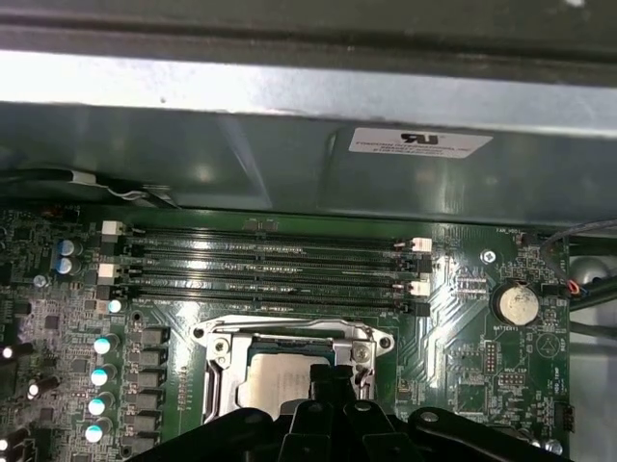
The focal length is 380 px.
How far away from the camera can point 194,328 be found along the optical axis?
191mm

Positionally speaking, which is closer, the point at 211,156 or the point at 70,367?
the point at 211,156

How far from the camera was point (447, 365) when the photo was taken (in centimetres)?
19.3

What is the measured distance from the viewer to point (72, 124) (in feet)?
0.318

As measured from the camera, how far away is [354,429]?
10.0 cm

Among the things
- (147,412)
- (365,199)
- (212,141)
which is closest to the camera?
(212,141)

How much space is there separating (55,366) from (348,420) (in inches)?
6.31

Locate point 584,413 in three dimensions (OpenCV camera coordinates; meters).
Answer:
(0.151, 0.096, 0.205)

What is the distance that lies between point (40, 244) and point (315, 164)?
16.4 cm

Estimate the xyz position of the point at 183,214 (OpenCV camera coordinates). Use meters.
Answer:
(-0.063, -0.011, 0.196)

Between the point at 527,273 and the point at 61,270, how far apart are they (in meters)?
0.235

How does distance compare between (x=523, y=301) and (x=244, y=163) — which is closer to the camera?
(x=244, y=163)

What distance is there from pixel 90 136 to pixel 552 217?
19.1 centimetres

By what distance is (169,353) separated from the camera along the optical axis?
191 mm

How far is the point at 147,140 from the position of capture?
0.106 meters

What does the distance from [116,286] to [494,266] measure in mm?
188

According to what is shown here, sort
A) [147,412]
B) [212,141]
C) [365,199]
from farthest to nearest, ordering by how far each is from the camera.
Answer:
[147,412], [365,199], [212,141]

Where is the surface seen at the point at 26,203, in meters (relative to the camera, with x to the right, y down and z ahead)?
(-0.143, -0.016, 0.193)

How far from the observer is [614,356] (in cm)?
20.8

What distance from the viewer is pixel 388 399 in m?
0.191

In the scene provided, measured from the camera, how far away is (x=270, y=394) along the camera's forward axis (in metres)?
0.183

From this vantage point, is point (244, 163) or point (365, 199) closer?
point (244, 163)

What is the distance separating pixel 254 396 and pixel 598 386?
0.185m
